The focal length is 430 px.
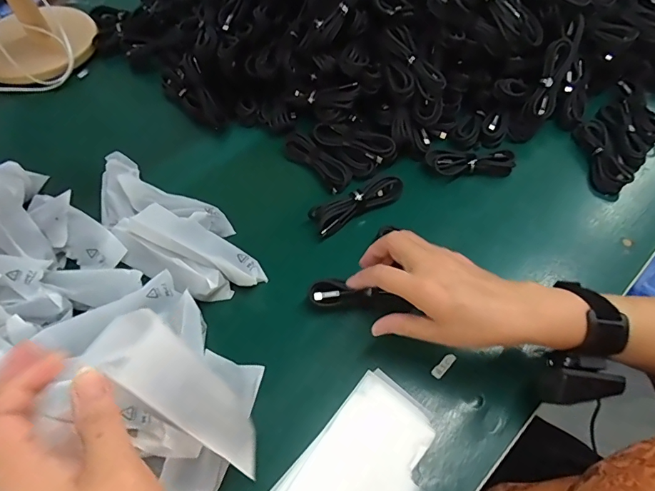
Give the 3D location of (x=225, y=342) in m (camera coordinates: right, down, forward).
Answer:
(-0.112, 0.106, 0.470)

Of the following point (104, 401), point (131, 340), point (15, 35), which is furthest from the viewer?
point (15, 35)

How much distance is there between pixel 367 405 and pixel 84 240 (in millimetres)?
358

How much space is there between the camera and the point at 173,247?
46.3 cm

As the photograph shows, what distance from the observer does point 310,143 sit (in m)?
0.57

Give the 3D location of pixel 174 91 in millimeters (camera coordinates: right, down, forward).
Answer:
(-233, -234, 652)

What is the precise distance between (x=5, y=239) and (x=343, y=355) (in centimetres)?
38.4

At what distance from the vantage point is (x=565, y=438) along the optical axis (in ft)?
1.54

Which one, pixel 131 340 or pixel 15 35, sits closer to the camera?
pixel 131 340

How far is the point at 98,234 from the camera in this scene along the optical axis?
0.49m

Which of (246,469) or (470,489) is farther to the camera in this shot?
(470,489)

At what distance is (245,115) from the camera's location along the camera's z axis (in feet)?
2.00

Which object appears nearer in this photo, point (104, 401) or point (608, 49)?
point (104, 401)

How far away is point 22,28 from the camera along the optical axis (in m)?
0.69

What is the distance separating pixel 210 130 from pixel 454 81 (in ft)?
1.14

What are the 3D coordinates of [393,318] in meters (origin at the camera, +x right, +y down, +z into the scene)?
(0.058, 0.064, 0.372)

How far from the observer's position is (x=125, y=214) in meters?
0.51

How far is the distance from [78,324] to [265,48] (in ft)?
1.36

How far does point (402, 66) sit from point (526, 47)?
179 mm

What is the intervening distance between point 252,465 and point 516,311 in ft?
0.77

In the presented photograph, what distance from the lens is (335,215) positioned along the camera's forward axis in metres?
0.50

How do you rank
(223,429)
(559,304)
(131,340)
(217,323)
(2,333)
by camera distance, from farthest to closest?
(217,323) > (2,333) > (559,304) > (223,429) > (131,340)

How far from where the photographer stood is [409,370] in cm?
47.0
